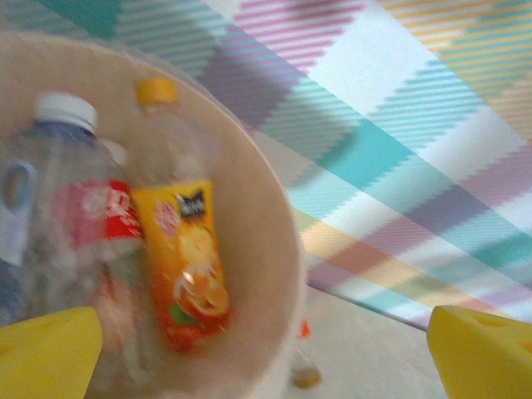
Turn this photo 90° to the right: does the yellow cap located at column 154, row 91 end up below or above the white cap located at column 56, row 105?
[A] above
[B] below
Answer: B
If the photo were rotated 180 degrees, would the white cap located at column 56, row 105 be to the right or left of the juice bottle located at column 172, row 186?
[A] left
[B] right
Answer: B
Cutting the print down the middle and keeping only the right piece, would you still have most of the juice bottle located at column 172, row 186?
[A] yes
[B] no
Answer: B
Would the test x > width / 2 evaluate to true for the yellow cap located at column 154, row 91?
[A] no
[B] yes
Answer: A
